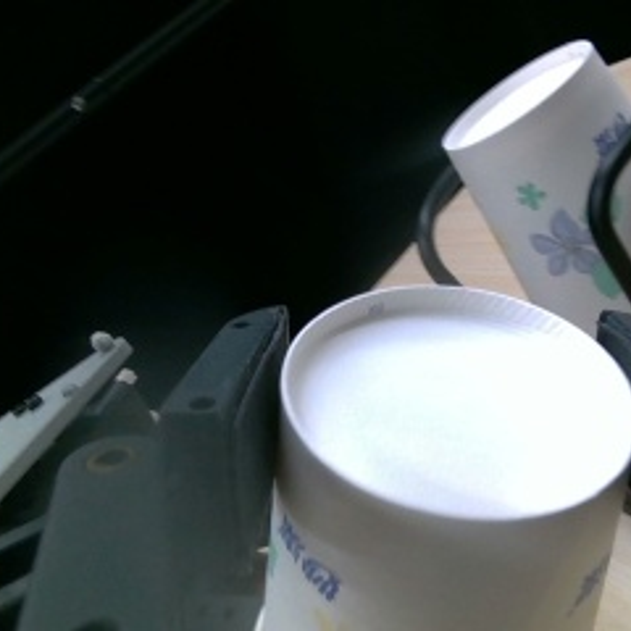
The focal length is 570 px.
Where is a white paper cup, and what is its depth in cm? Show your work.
Pixel: (464, 414)
Edge pixels: (282, 458), (629, 458)
Span in pixels = 629 − 282 = 347 px
True span ≈ 4.7 cm
Depth = focal length × true span ÷ span in pixels = 570 × 4.7 ÷ 347 = 7.7 cm
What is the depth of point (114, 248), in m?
1.075
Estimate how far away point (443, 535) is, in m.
0.066
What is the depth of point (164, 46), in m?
1.097
